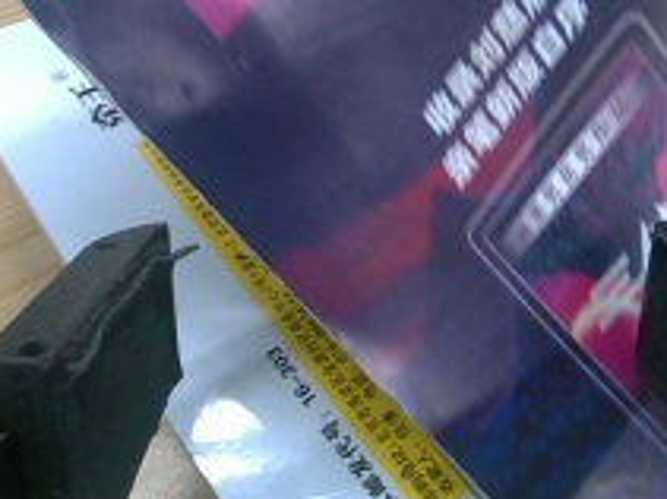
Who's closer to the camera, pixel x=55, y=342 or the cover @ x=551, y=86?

Pixel x=55, y=342

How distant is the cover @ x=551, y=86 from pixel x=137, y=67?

~6.0 centimetres

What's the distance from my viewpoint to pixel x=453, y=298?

~10.5 centimetres

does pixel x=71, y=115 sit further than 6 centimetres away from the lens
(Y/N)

Y

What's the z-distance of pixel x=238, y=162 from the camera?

~10.1 centimetres

